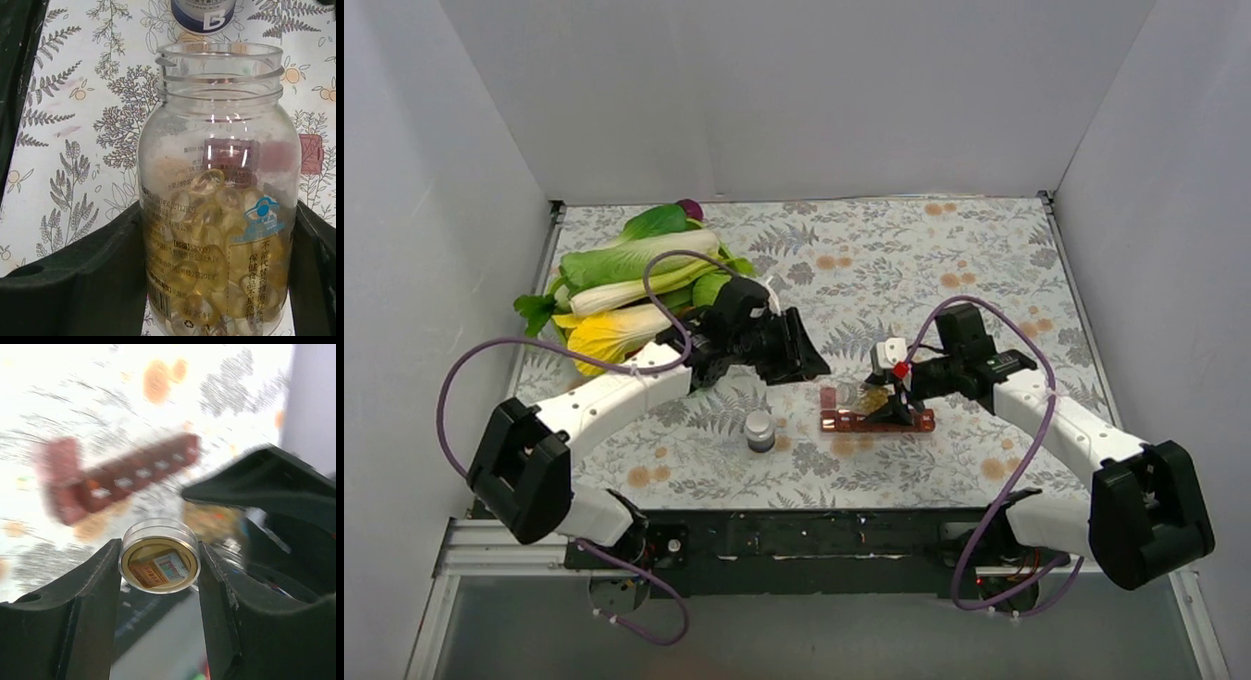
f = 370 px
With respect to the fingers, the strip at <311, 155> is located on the right.
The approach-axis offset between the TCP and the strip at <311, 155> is 7.4 cm.
